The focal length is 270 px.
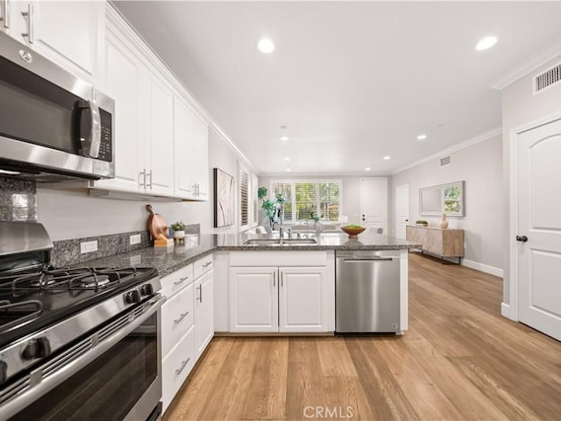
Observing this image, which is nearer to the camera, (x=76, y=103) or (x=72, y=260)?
(x=76, y=103)

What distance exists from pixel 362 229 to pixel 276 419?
6.50ft

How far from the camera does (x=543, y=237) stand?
7.88 feet

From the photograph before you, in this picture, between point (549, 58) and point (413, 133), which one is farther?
point (413, 133)

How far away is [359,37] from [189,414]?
2880 mm

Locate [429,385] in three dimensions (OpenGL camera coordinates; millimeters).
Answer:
(1016, -1192, -1757)

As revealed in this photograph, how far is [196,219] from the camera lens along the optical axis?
3662mm

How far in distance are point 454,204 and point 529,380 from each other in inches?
185

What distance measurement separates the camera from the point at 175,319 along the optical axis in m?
1.68

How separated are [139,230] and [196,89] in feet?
5.62

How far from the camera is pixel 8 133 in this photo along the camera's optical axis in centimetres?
96

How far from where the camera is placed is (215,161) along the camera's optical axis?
4.33m

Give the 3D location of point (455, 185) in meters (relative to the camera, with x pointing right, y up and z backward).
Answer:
(3.88, 0.55, -5.66)

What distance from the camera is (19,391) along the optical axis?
2.41 feet

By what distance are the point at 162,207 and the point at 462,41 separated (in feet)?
10.2

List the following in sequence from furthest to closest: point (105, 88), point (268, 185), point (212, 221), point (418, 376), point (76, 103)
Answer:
point (268, 185)
point (212, 221)
point (418, 376)
point (105, 88)
point (76, 103)

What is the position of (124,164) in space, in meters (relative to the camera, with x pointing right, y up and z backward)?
(-0.94, 0.28, -1.67)

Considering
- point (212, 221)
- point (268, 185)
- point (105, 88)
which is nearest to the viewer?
point (105, 88)

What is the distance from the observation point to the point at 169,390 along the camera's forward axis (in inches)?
61.7

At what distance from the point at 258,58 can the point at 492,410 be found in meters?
3.08

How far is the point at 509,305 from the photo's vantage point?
9.12ft

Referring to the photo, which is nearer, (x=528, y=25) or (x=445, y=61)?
(x=528, y=25)

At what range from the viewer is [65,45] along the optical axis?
4.07 feet
